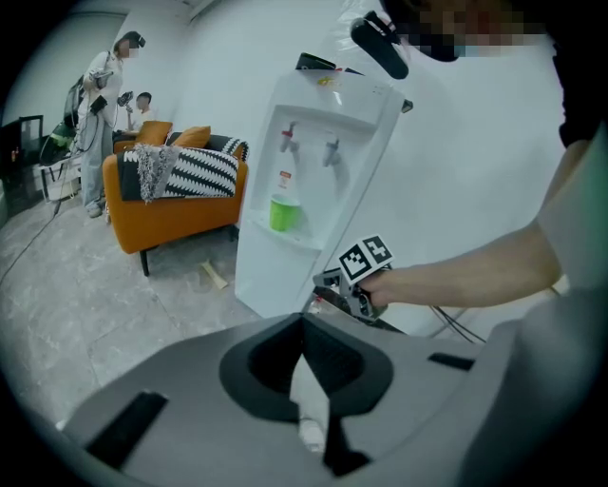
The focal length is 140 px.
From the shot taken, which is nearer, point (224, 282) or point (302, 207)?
point (302, 207)

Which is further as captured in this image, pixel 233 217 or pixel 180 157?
pixel 233 217

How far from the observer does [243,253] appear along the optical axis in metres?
0.48

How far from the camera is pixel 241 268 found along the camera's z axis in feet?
1.68

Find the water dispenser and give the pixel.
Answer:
[307,181]

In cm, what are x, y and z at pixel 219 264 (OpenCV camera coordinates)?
(-47.3, 12.7, 74.6)

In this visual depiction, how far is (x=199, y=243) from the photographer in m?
0.83

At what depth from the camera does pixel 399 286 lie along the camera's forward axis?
7.93 inches

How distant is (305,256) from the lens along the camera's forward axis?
369mm

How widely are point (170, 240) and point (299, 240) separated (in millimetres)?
660

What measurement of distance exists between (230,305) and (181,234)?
425 millimetres

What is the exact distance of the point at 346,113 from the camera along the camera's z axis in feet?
0.70

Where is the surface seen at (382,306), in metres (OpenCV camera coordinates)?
(0.159, 0.129, 0.253)

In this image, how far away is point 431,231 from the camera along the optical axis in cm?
44.8

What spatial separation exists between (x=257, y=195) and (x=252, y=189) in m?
0.02

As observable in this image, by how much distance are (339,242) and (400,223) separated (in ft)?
1.16

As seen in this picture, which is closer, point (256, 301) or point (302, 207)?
point (302, 207)

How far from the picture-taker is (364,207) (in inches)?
21.40
